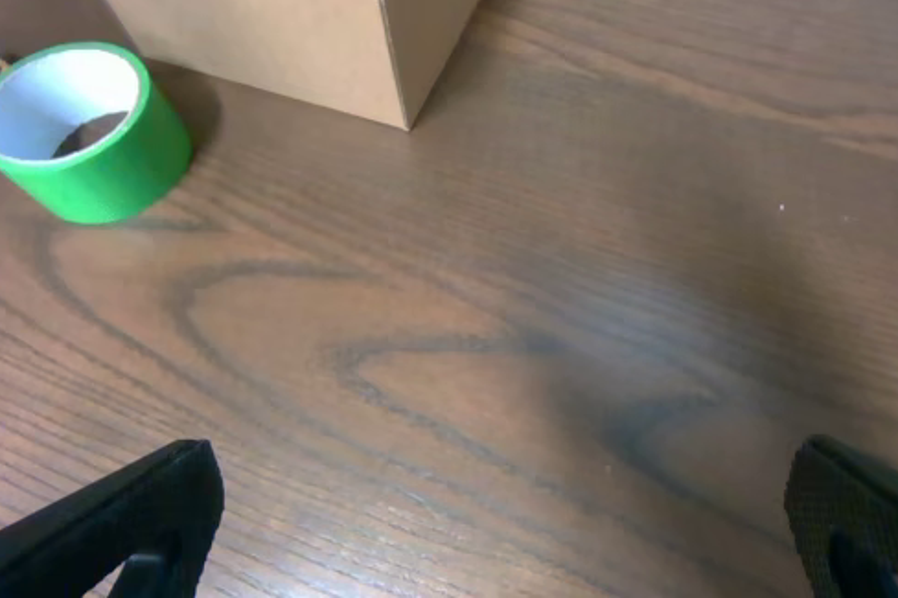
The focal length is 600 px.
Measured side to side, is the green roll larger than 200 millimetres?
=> no
